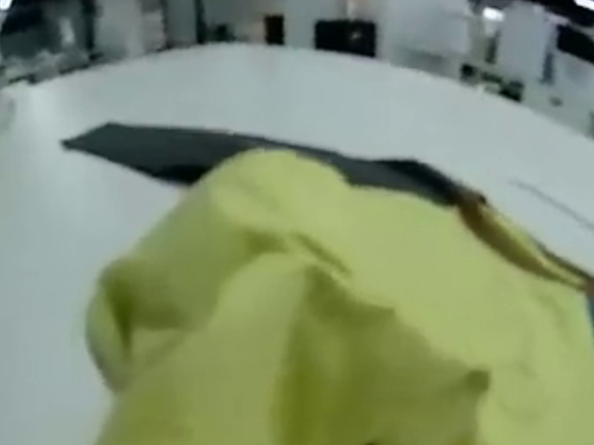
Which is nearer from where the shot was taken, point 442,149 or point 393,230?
point 393,230

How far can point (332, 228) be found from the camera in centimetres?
14.0

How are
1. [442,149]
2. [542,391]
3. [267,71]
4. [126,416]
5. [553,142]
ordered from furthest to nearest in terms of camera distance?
[267,71] > [553,142] > [442,149] > [542,391] > [126,416]

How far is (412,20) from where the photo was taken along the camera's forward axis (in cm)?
249.1

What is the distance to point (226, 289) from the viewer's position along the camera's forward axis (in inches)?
4.52

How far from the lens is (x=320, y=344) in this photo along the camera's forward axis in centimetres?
11.2

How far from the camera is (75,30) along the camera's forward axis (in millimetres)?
4580

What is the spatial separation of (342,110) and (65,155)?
14.21 inches

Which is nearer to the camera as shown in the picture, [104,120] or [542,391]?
[542,391]

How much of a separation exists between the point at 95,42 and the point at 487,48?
473.9 cm

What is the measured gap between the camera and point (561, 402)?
0.15 meters

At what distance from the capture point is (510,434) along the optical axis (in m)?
0.13

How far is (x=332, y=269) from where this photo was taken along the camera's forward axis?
121 millimetres

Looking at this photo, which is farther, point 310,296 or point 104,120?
point 104,120

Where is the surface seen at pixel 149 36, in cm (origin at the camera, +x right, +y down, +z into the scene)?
(-187.4, -276.1, 512.8)

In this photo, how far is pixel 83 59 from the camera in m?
4.82

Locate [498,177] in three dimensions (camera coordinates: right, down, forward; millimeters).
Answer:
(209, -61, 398)

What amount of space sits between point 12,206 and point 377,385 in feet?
1.17

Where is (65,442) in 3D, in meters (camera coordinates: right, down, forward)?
(-0.090, 0.080, 0.123)

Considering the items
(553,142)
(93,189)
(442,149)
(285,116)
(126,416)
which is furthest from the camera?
(553,142)

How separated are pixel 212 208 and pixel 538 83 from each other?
2351 millimetres

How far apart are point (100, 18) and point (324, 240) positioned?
236.08 inches

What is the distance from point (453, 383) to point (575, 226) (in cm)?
32.3
